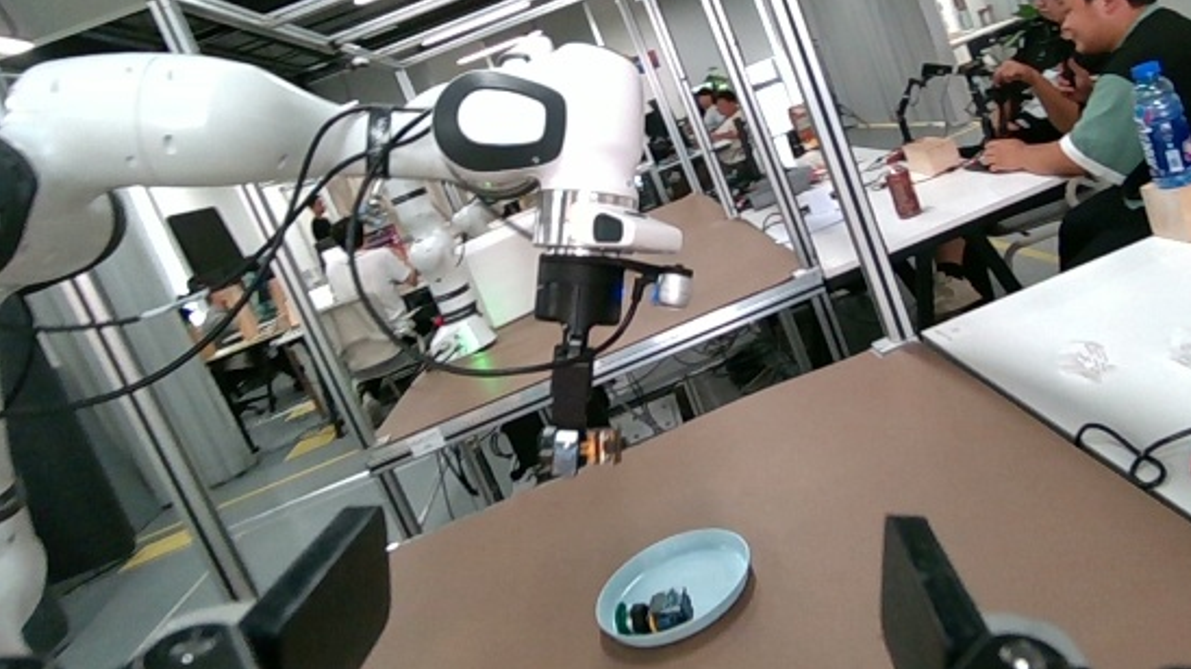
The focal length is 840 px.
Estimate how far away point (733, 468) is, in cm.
122.0
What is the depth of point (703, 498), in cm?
116.3
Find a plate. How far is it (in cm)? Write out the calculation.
Location: (705, 563)
Endpoints: (601, 625), (749, 551)
Size in the image = sqrt((749 - 601)**2 + (625 - 551)**2) = 165 px
Physical size ~ 18.2 cm
Depth = focal length * physical size / size in the image = 840 * 18.2 / 165 = 92.7 cm
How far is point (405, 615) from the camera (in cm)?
114.6
